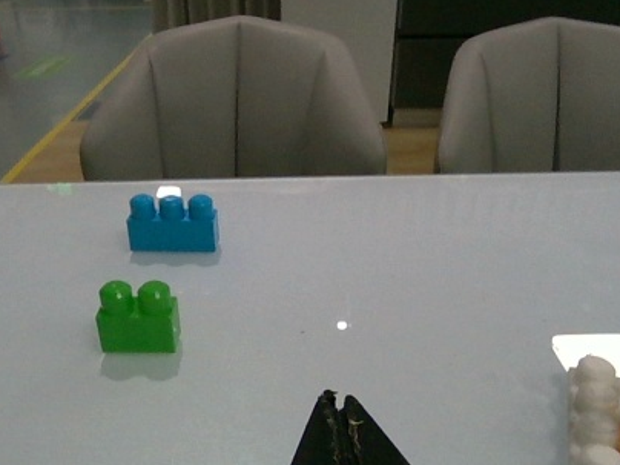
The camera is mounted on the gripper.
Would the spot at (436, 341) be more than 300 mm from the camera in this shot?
Yep.

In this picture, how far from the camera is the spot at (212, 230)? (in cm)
Somewhere near 65.9 cm.

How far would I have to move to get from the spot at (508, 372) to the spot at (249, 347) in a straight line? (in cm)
Around 21.7 cm, point to point.

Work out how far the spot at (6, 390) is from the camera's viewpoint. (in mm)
About 471 mm from the camera.

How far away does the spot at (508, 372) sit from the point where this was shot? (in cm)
About 51.0 cm.

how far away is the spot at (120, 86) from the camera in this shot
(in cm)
Depth: 96.7 cm.

